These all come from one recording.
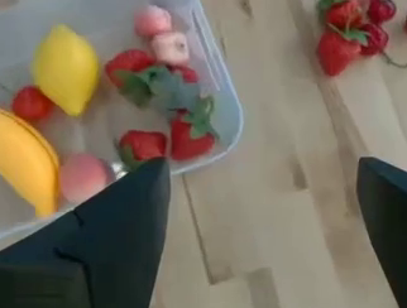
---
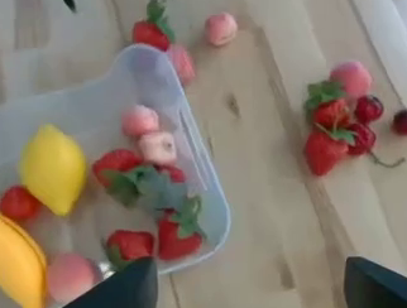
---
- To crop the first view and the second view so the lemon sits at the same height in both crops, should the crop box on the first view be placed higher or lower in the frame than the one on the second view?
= higher
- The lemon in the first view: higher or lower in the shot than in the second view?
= higher
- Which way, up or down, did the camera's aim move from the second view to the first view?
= down
